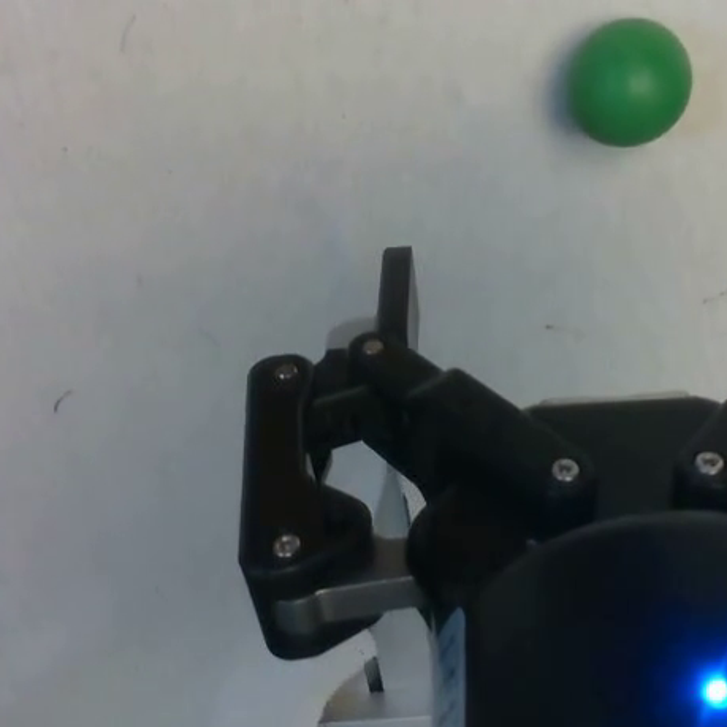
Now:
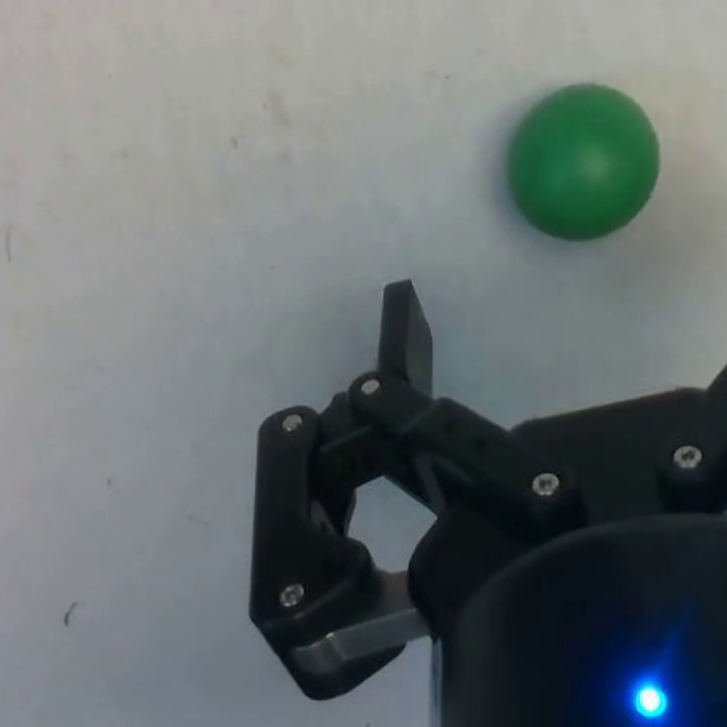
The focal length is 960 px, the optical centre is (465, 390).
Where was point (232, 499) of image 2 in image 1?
[244, 323]
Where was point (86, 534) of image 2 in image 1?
[105, 325]
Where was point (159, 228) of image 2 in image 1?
[258, 56]
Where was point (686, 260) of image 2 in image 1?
[681, 199]
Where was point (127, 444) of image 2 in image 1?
[169, 248]
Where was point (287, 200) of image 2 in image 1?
[373, 60]
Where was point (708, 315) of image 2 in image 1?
[686, 253]
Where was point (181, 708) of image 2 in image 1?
[136, 517]
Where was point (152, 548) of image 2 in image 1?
[160, 353]
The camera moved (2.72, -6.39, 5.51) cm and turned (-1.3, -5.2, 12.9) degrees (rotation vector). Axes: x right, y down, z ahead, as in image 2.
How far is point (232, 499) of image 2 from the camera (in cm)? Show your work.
Match in image 1: (244, 323)
Lens distortion: small
With the camera's turn undone = (244, 323) rotated by (1.3, 5.2, -12.9) degrees = (322, 343)
Shift in y = 343 - 499 = -156 px
Pixels from centre = 343 - 390 = -47 px
Depth = (focal length · move down - pixels from centre · move ahead) / shift = (960 · (-6.39) - (-47) · 5.51) / (-156) = (-6134.4 - (-258.97)) / (-156) = -5875.43 / (-156) = 37.7 cm
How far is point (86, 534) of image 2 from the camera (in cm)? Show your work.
Match in image 1: (105, 325)
Lens distortion: small
With the camera's turn undone = (105, 325) rotated by (1.3, 5.2, -12.9) degrees = (193, 376)
Shift in y = 376 - 534 = -158 px
Pixels from centre = 376 - 390 = -14 px
Depth = (focal length · move down - pixels from centre · move ahead) / shift = (960 · (-6.39) - (-14) · 5.51) / (-158) = (-6134.4 - (-77.14)) / (-158) = -6057.26 / (-158) = 38.3 cm
